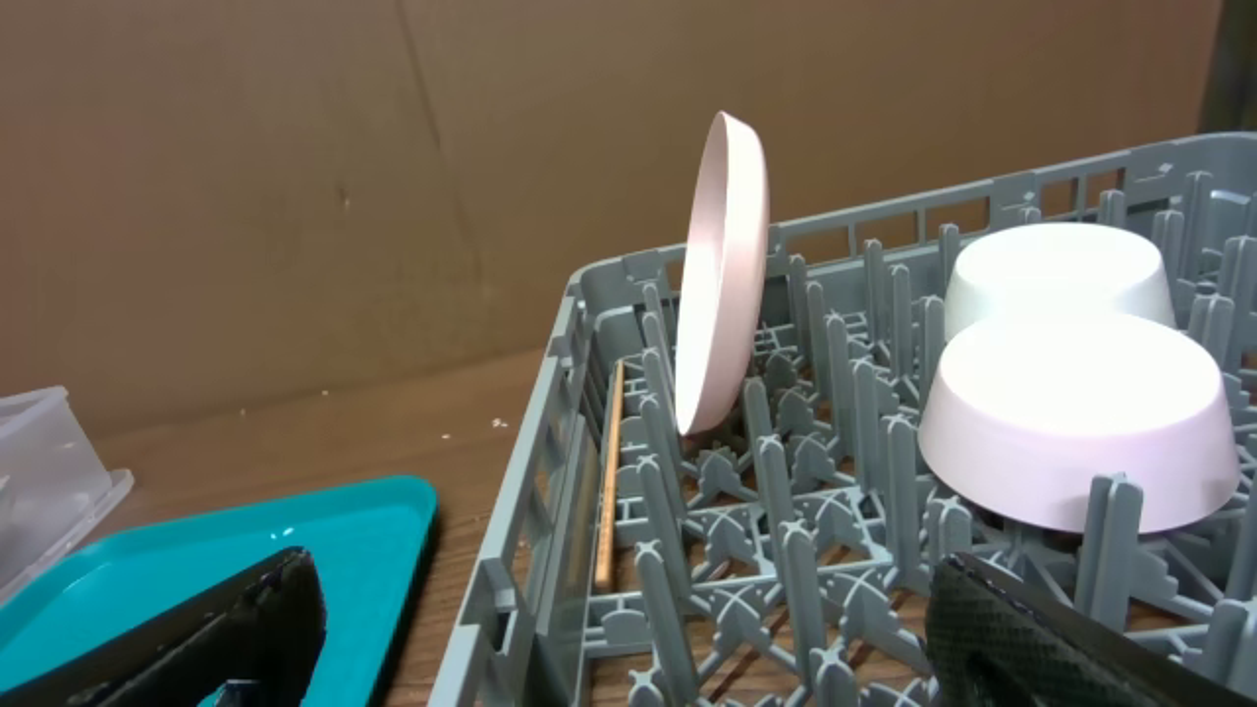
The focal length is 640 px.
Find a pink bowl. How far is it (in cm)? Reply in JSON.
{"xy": [727, 244], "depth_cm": 28.5}
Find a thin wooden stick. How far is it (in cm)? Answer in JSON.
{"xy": [603, 572], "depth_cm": 31.8}
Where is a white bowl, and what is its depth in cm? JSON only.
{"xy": [1075, 399], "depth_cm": 24.0}
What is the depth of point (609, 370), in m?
0.520
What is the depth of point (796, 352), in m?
0.482
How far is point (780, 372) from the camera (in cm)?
44.4
